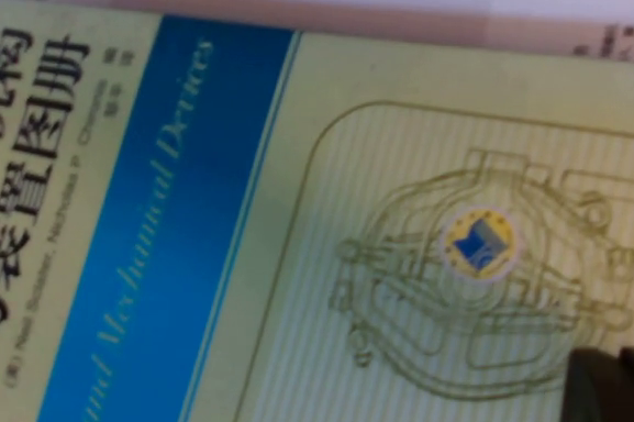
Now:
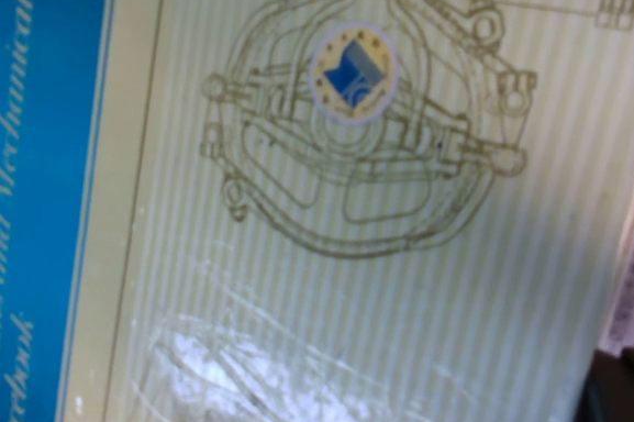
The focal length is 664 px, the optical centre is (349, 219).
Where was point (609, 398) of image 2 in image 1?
on the gripper
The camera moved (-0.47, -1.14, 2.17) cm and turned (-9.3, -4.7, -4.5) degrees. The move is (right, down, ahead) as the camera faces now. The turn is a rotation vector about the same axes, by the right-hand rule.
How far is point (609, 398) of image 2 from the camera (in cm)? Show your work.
In image 1: it moves with the camera, so can't triangulate
Depth by eye ≈ 9.6 cm
